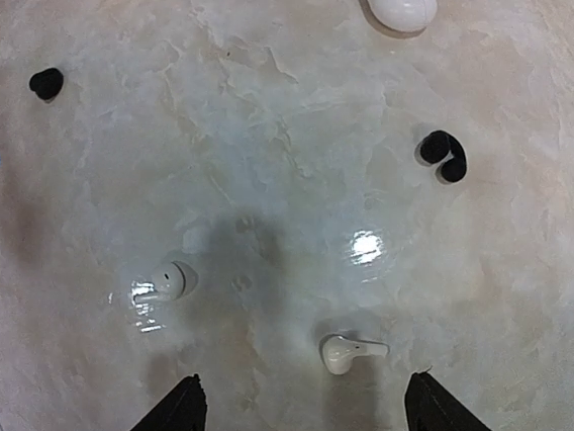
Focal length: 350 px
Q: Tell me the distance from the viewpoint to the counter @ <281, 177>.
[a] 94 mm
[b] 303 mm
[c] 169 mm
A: c
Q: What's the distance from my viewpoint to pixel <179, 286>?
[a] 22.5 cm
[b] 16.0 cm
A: b
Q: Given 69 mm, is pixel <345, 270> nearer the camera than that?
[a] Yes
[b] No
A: b
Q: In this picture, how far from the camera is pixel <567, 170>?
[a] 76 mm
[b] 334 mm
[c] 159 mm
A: c
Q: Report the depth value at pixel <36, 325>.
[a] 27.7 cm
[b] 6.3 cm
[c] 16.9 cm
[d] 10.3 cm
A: c
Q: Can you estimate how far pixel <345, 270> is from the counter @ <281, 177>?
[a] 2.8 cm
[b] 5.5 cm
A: b
